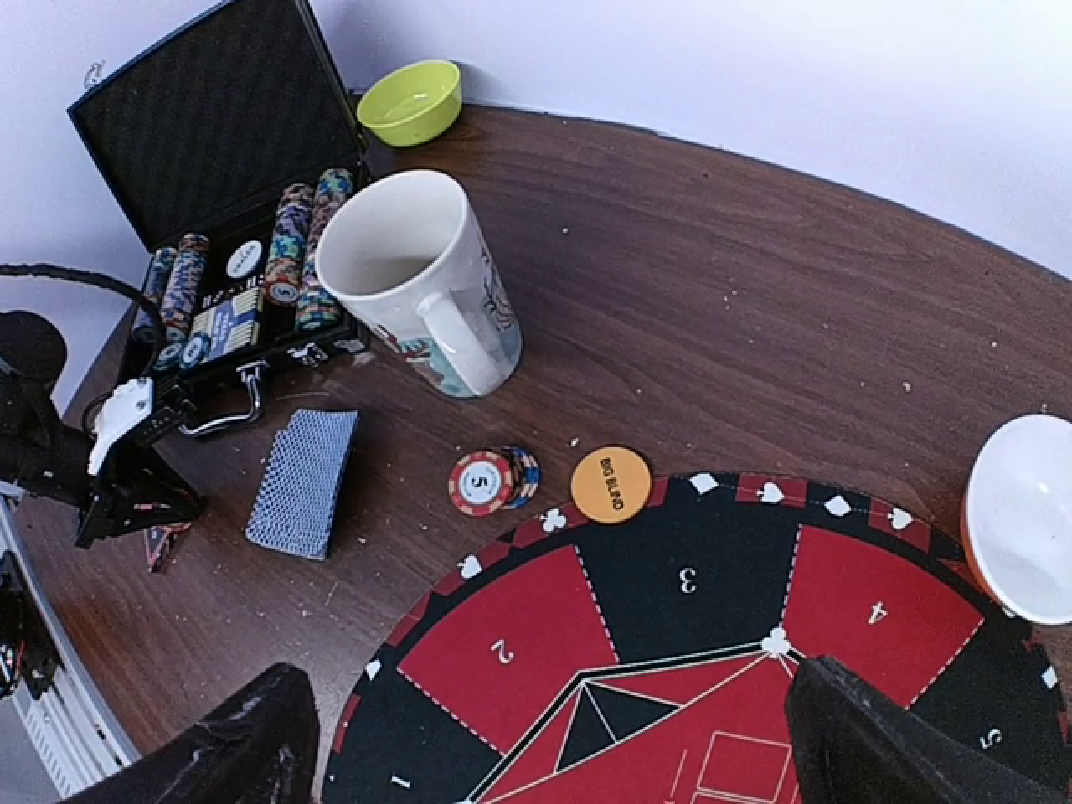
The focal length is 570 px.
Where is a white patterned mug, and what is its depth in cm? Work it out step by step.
Location: (404, 258)
Opposite edges: (381, 335), (481, 234)
Size in pixels = sqrt((481 - 381)^2 + (335 - 234)^2) = 142 px
True size ≈ 7.7 cm
Depth = focal length * true size / size in pixels = 570 * 7.7 / 142 = 30.9 cm
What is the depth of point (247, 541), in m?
0.389
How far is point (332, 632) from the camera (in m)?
0.343
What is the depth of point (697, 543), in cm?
31.4
